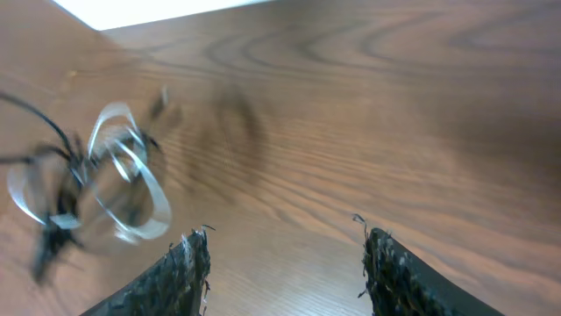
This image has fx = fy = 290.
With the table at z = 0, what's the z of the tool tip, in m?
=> 0.220 m
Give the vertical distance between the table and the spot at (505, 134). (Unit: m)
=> 0.000 m
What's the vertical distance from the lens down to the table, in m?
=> 0.309 m
